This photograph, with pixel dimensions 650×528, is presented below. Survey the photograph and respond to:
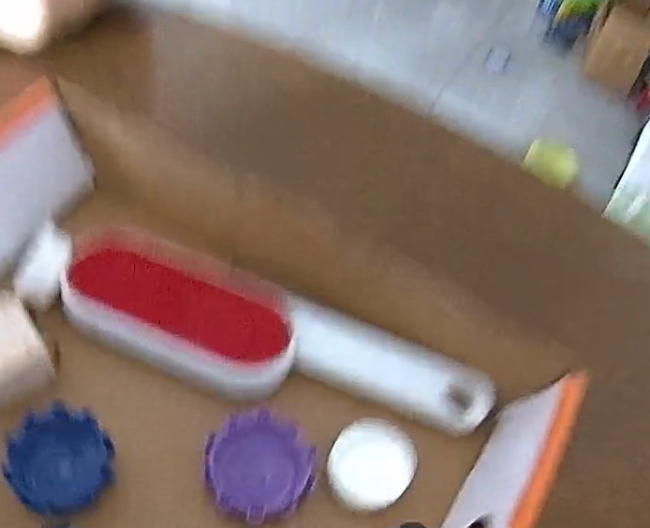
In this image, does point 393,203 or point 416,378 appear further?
point 393,203

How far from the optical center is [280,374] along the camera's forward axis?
35.1 cm

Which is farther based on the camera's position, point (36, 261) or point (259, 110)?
point (259, 110)

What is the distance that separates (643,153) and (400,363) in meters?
1.36

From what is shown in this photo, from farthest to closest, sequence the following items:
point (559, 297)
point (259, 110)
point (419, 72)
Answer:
point (419, 72) → point (259, 110) → point (559, 297)

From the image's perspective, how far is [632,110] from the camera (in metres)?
2.00

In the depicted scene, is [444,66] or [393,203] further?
[444,66]

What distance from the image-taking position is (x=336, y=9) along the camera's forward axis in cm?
203.2

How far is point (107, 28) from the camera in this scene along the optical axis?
0.54m

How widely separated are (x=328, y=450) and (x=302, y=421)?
2.0 cm

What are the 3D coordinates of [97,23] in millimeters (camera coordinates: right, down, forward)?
(-185, -209, 546)

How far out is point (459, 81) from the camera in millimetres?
1892

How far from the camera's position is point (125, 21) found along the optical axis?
552mm

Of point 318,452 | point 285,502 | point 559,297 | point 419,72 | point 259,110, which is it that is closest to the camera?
point 285,502

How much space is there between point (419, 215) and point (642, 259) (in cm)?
18.0

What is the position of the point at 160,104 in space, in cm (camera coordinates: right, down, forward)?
(-11.7, -11.9, 49.3)

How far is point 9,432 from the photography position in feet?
1.05

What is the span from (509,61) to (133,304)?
75.36 inches

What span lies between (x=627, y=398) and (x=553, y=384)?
10.7 cm

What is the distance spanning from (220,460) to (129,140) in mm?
186

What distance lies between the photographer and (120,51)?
0.53 meters

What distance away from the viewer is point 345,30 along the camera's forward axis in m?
1.97

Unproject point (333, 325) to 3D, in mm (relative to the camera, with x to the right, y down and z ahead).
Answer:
(5, 32, 368)
